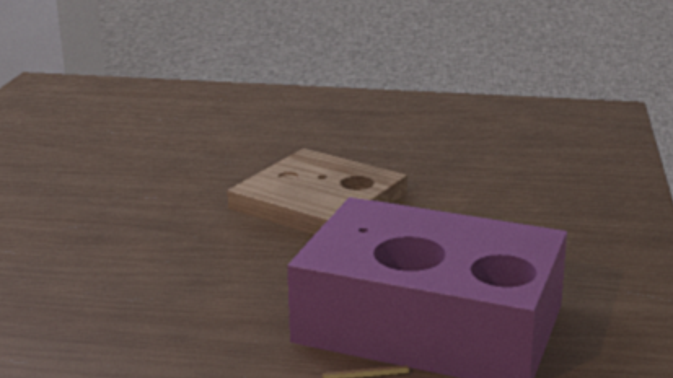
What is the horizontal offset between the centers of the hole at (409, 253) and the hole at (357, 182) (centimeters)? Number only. 21.9
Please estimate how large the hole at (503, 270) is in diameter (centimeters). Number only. 4.5
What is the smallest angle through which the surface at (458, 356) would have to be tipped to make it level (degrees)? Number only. 90
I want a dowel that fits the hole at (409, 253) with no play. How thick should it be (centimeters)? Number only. 5.1
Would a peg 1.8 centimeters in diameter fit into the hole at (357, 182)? yep
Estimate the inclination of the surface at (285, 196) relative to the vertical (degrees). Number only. 90
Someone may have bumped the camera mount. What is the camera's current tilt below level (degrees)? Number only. 25
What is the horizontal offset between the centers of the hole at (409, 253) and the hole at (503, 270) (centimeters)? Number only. 6.8
